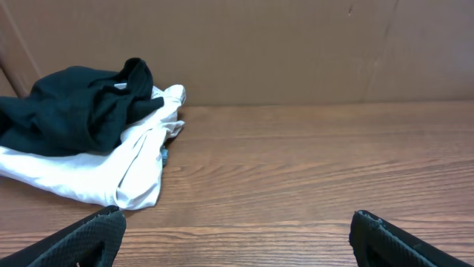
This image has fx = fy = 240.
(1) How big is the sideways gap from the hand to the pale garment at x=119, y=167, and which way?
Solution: The left/right displacement of the pale garment at x=119, y=167 relative to the tool tip is 163 millimetres to the left.
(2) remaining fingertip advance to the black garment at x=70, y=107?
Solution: Only counting the approach direction, the black garment at x=70, y=107 is forward of the fingertip plane by 217 millimetres.
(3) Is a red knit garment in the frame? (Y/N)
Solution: N
